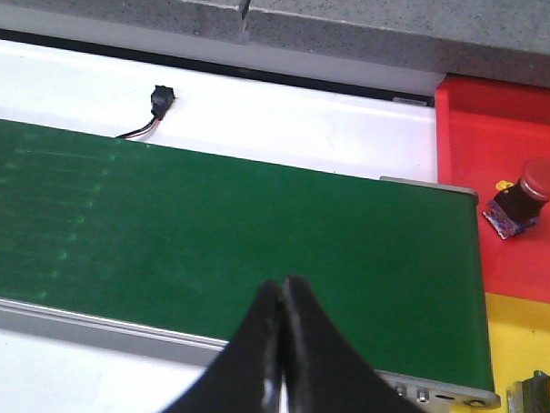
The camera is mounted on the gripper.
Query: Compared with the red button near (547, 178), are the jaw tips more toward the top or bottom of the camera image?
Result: The jaw tips are nearer the bottom of the camera image than the red button near (547, 178).
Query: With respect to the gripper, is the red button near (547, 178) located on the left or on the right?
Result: My answer: right.
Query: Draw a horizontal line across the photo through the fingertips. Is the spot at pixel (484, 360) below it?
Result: Yes.
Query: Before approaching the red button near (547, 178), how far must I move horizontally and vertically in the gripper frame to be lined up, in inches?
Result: You'd move 8.3 in right and 1.8 in down.
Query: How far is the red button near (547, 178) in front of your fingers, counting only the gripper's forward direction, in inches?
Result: 9.7 in from the fingertips.
